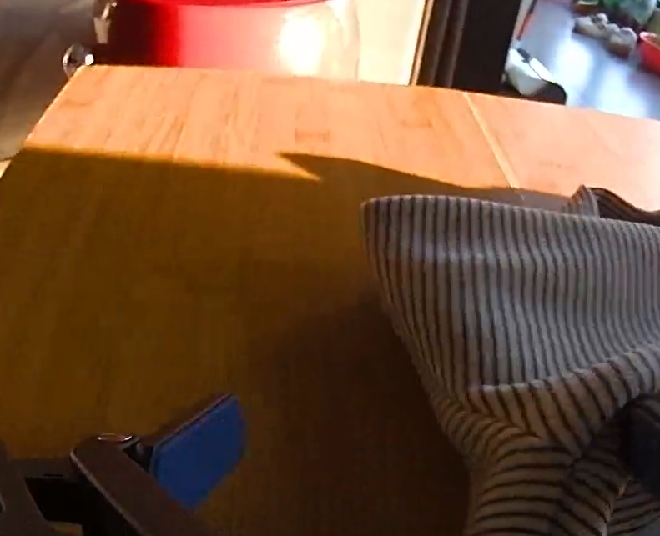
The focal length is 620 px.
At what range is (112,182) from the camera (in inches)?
11.55

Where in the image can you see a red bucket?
[223,12]

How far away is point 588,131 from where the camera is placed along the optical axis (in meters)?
0.402

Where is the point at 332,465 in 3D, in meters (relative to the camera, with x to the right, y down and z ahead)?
(0.000, 0.060, 0.186)

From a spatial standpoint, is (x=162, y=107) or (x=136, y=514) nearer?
(x=136, y=514)

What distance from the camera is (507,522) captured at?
127mm

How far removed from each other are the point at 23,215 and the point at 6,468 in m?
0.209

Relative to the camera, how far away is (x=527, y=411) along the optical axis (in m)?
0.133

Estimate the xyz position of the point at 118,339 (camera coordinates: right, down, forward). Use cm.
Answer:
(-7.7, 2.6, 21.7)

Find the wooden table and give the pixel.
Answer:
(227, 133)

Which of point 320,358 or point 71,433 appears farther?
point 320,358

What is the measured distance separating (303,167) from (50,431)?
187mm

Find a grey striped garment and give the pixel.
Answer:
[636,300]

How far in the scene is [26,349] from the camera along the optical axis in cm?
20.8

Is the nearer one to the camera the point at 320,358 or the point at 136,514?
the point at 136,514

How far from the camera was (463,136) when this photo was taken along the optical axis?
369 mm

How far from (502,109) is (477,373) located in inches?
11.94

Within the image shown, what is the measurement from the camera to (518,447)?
0.130 m

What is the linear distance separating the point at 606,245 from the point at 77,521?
167mm

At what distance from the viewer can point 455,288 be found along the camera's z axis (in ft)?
0.548
